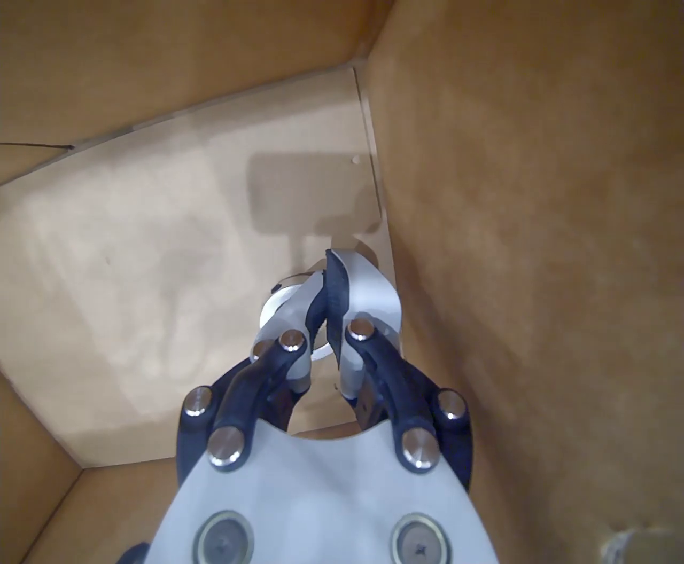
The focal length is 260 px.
Q1. Looking at this photo, what's the depth of point (187, 318)?
(a) 10.3 centimeters
(b) 15.4 centimeters
A1. b

Q2. What is the depth value of point (413, 408)?
(a) 13.9 centimeters
(b) 6.3 centimeters
A2. b

Q3. At what distance from the camera does point (134, 215) appear?
(a) 13.3 centimeters
(b) 26.0 centimeters
A3. a

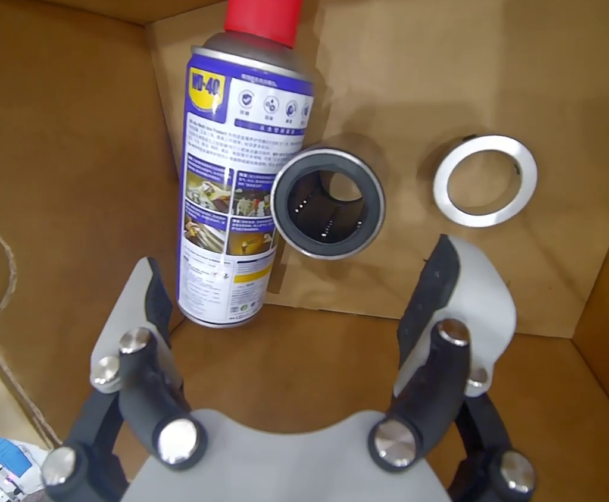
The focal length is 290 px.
Q4. Looking at this photo, what's the depth of point (281, 242)?
(a) 199.3 centimeters
(b) 95.6 centimeters
(c) 22.0 centimeters
(d) 45.9 centimeters
A4. c

Q5. What is the depth value of point (585, 251)?
(a) 16.5 centimeters
(b) 7.9 centimeters
(c) 11.4 centimeters
(d) 5.4 centimeters
A5. a

Q6. At what distance from the camera does point (325, 164) appear?
(a) 21.9 centimeters
(b) 11.8 centimeters
A6. b

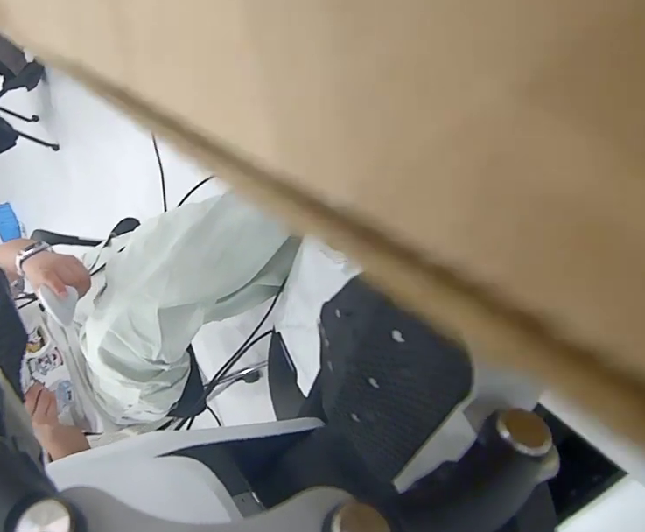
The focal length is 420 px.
Q7. Looking at this photo, what's the depth of point (87, 469)?
(a) 24.3 centimeters
(b) 80.2 centimeters
(c) 13.4 centimeters
(d) 44.2 centimeters
A7. a

Q8. What is the depth value of point (11, 367)?
(a) 8.3 centimeters
(b) 4.0 centimeters
A8. a

Q9. At what distance from the camera does point (121, 207) appear?
(a) 187.9 centimeters
(b) 117.0 centimeters
(c) 72.9 centimeters
A9. a

